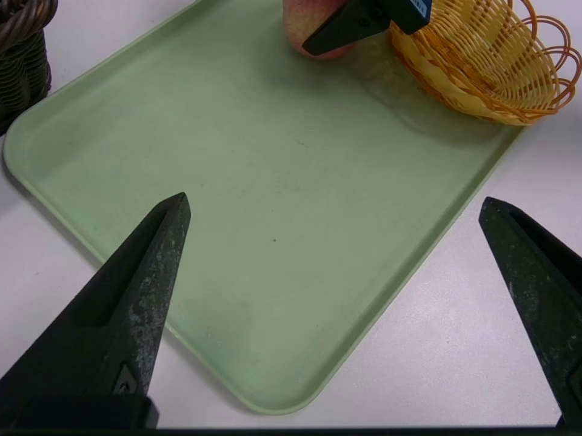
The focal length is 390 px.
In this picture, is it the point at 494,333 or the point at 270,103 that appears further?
the point at 270,103

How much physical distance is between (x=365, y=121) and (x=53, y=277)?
249mm

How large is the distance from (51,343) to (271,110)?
0.26 m

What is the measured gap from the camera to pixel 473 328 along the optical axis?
0.27 metres

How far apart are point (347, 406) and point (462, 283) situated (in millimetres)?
121

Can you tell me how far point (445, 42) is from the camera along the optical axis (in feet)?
1.10

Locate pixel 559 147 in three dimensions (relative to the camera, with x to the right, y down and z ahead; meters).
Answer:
(0.236, -0.062, 0.333)

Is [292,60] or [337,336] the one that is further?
[292,60]

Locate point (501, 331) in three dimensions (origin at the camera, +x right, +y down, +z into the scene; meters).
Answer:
(0.152, 0.082, 0.274)

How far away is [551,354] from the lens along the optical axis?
8.6 centimetres

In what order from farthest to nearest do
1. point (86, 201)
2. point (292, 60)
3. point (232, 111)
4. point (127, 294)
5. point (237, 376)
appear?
point (292, 60), point (232, 111), point (86, 201), point (237, 376), point (127, 294)

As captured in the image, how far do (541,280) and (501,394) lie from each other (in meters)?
0.22

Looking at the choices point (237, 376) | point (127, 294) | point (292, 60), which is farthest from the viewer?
point (292, 60)

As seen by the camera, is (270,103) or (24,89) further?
(270,103)

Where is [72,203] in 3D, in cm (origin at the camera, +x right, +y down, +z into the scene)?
(-14.6, -1.0, 26.5)

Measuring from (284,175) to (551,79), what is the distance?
22.9 cm

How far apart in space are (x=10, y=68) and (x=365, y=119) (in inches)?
9.26

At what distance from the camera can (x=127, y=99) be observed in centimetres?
29.5

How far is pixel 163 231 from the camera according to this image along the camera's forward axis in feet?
0.33

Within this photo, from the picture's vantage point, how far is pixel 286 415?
0.24 meters

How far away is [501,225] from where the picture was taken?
10.7 centimetres

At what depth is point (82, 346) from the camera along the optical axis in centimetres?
7.0

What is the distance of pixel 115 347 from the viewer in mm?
72
